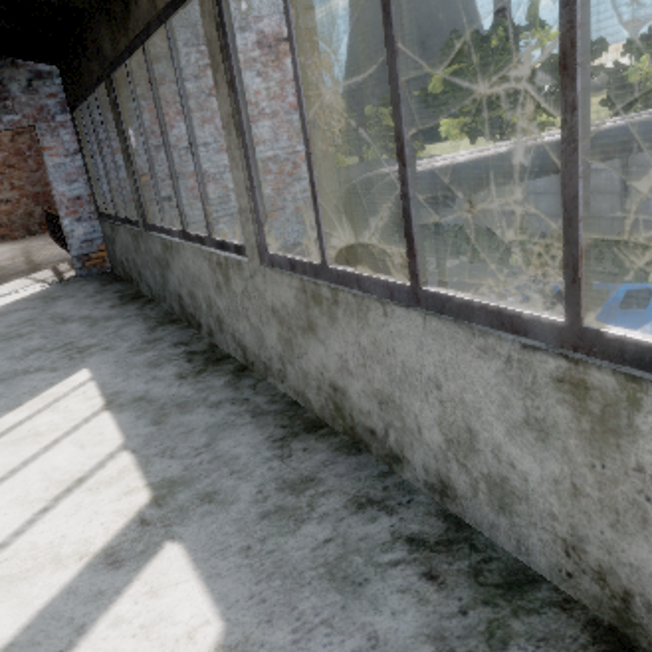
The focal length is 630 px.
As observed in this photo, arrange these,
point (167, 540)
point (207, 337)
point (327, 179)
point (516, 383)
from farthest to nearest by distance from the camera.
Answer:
point (327, 179) > point (207, 337) > point (167, 540) > point (516, 383)

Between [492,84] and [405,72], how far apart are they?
3188 cm

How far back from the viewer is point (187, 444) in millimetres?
3372

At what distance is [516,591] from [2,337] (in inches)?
238

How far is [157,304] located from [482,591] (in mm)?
5438

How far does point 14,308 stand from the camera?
7931mm

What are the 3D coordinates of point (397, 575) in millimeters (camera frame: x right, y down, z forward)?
(238, 869, 2167)

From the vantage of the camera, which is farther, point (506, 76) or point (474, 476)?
point (506, 76)

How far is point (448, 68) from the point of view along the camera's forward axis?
99.2 ft

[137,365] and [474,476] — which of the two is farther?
[137,365]

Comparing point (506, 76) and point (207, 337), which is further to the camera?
point (506, 76)

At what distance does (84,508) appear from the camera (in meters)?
2.87

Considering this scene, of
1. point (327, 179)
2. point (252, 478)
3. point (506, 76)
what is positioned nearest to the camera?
point (252, 478)

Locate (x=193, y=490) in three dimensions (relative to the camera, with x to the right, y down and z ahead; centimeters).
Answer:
(-63, 78, 290)

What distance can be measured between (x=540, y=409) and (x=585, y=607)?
63cm

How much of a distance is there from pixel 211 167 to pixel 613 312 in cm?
621

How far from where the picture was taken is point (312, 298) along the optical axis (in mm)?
3142

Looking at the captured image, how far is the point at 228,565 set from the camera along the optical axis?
2324 mm

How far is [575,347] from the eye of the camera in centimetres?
176

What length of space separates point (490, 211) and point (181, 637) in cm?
3170

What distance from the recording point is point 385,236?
9212 mm

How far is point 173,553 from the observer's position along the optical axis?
244 centimetres

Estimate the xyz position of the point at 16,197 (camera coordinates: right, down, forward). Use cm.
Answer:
(-900, -368, 1786)
